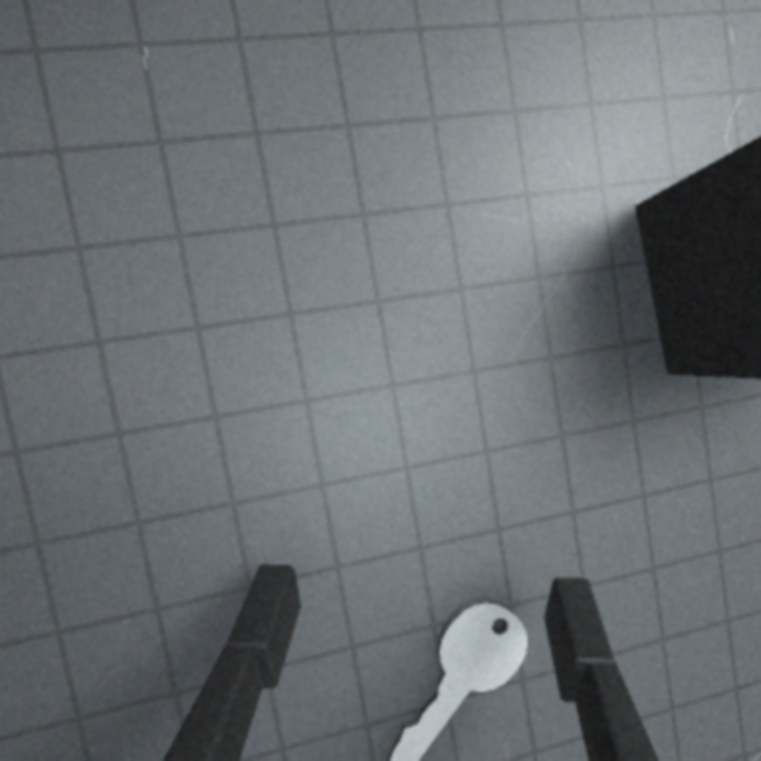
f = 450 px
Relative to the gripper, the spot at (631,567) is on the right.
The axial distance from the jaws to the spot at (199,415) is 1.7 centimeters.
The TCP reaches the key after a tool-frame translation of 1.0 centimeters right, 2.3 centimeters down and 0.3 centimeters back.
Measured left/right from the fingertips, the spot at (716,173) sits 5.4 centimeters right.
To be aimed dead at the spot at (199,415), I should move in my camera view up.
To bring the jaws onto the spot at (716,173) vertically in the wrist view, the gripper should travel 7.8 centimeters up.
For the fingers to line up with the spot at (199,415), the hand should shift 4.8 centimeters left.
